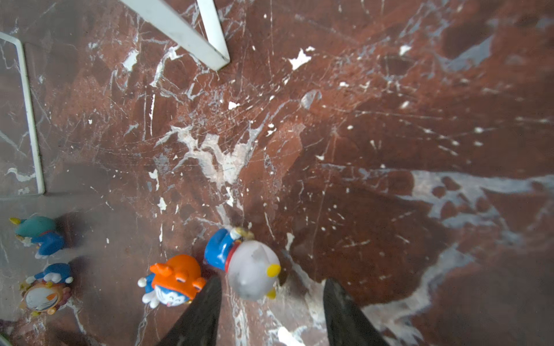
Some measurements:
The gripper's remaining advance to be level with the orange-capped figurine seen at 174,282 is 1.7 centimeters.
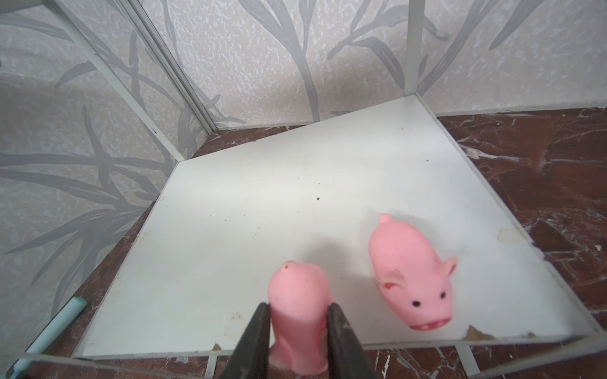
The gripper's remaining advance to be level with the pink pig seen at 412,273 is 0.5 centimeters.
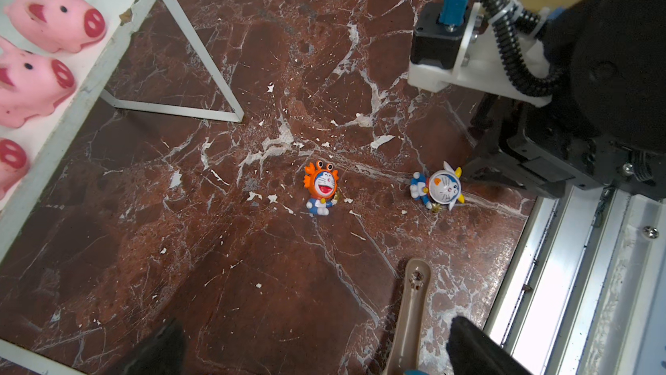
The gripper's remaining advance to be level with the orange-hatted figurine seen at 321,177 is 17.4 centimeters.
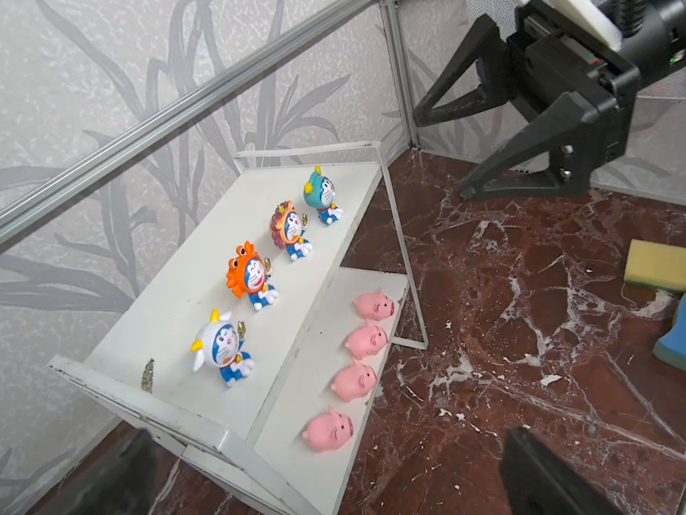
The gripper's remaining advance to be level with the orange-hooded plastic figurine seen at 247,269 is 17.6 centimeters.
